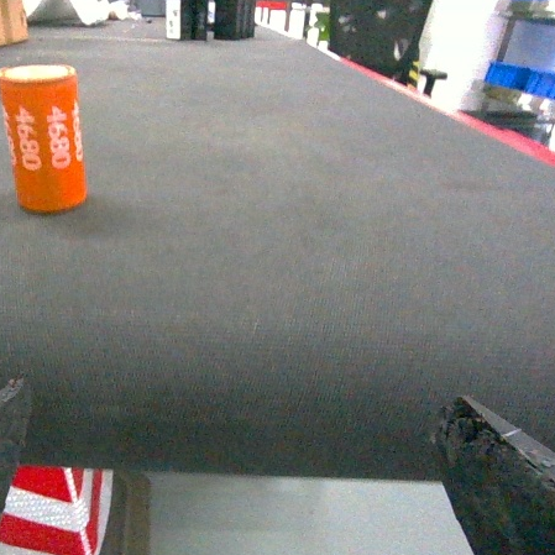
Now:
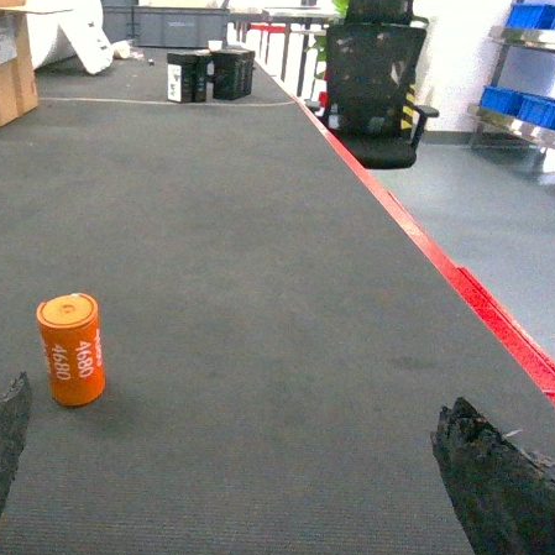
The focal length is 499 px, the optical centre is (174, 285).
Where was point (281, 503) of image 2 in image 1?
[319, 289]
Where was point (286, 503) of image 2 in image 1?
[326, 289]
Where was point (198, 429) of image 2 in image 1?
[205, 230]
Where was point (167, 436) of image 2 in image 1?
[165, 235]
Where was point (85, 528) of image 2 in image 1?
[52, 309]
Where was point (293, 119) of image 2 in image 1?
[300, 49]
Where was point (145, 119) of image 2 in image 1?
[142, 47]
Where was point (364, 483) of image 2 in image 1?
[427, 273]
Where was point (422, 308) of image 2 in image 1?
[468, 154]
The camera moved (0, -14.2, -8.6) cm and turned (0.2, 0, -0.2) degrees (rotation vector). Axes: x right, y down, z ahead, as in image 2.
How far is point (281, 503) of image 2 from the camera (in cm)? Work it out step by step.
Match in image 1: (319, 289)
Lens distortion: small
Without the rotation = (319, 289) rotated by (-0.2, 0, 0.2) degrees = (319, 291)
Disparity in y = 291 - 503 = -212 px
Pixels from centre = 291 - 285 = 6 px
Depth = (focal length * move down - pixels from centre * move ahead) / disparity = (499 * (-14.2) - 6 * (-8.6)) / (-212) = (-7085.8 - (-51.6)) / (-212) = -7034.2 / (-212) = 33.2 cm
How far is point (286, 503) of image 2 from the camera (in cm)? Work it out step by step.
Match in image 1: (326, 289)
Lens distortion: small
Without the rotation = (326, 289) rotated by (-0.2, 0, 0.2) degrees = (326, 291)
Disparity in y = 291 - 503 = -212 px
Pixels from centre = 291 - 285 = 6 px
Depth = (focal length * move down - pixels from centre * move ahead) / disparity = (499 * (-14.2) - 6 * (-8.6)) / (-212) = (-7085.8 - (-51.6)) / (-212) = -7034.2 / (-212) = 33.2 cm
